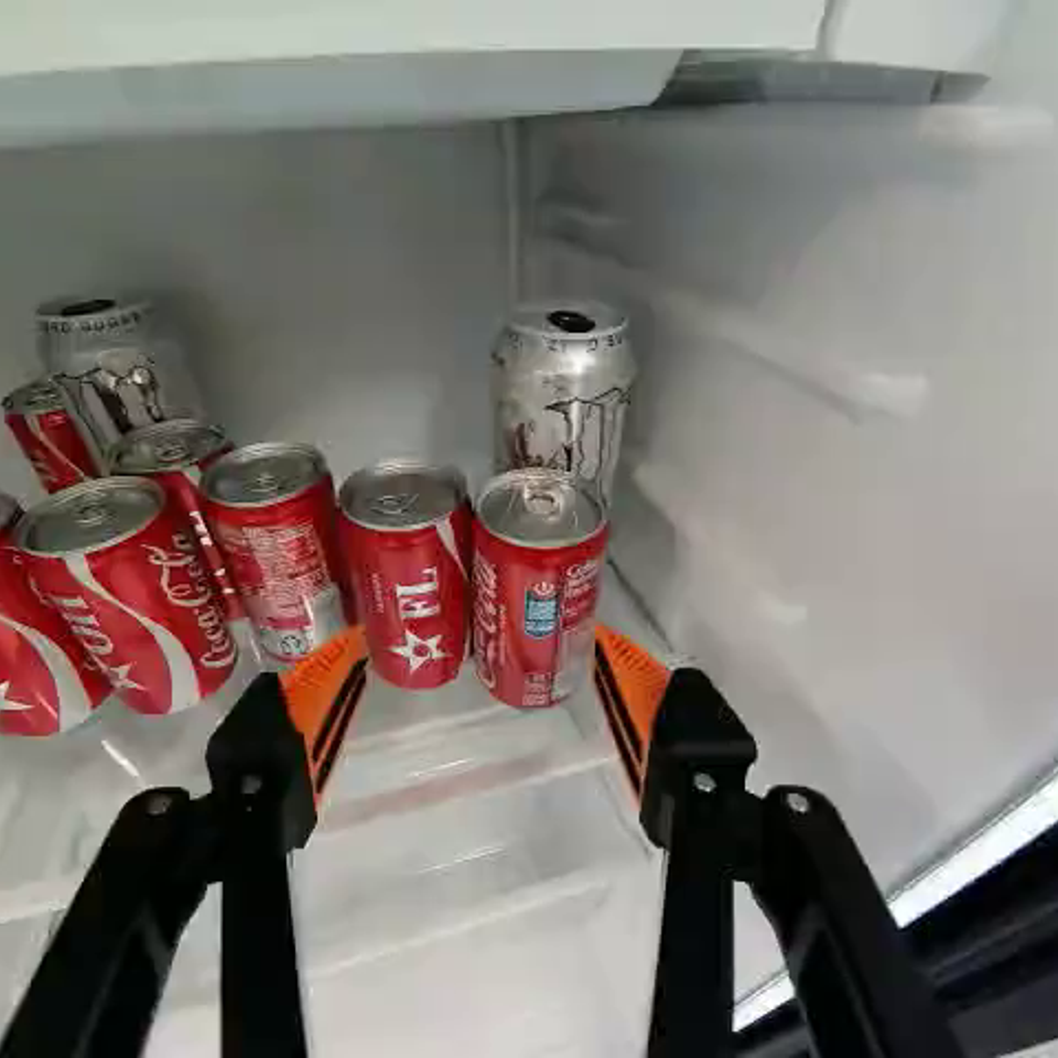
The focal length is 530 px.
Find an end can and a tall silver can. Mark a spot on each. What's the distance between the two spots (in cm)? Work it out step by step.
End can: at (541, 591), depth ≈ 20.4 cm
Tall silver can: at (565, 397), depth ≈ 22.4 cm
Offset in the image plane ≈ 8.2 cm
Depth offset = 22.4 − 20.4 = 2.0 cm
Total distance = √(offset in the image plane² + depth offset²) = √(8.2² + 2.0²) = 8.4 cm
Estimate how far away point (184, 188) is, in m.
0.30
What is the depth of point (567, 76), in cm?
10.6
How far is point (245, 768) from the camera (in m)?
0.12
